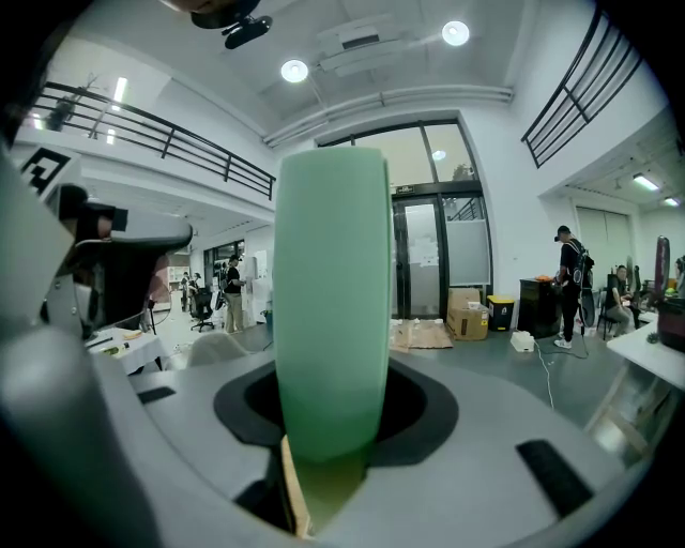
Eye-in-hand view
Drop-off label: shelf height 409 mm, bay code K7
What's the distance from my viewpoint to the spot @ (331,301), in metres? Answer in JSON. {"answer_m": 0.09}
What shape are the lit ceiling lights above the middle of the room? They are round.
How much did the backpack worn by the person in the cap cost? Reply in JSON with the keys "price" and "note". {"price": null, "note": "The price can't be told from the photo."}
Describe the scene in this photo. A wide-angle view shows a bright indoor workspace with white walls, a high ceiling and upper levels with dark railings. A tall, pale green object fills the middle of the view, with glass doors and cardboard boxes behind it. Several people are standing or sitting around the room, near tables and equipment.
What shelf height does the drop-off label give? The label gives a shelf height of 409 mm.
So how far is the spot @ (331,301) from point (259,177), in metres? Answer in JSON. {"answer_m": 4.25}
